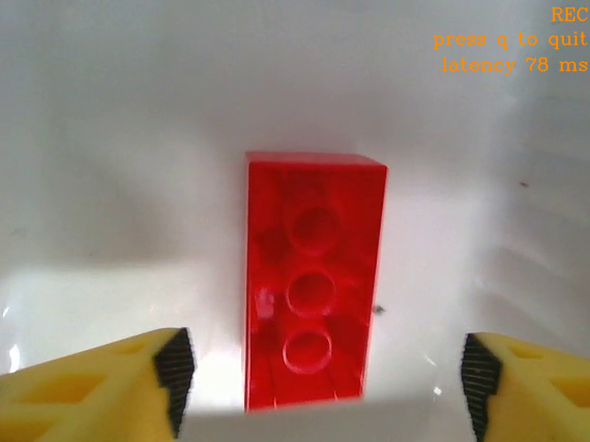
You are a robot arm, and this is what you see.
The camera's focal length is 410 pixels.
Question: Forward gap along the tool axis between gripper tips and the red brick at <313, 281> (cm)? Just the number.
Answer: 1

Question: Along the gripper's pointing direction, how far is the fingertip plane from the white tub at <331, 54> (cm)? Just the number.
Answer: 4

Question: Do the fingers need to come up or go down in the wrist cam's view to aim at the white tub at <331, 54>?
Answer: up

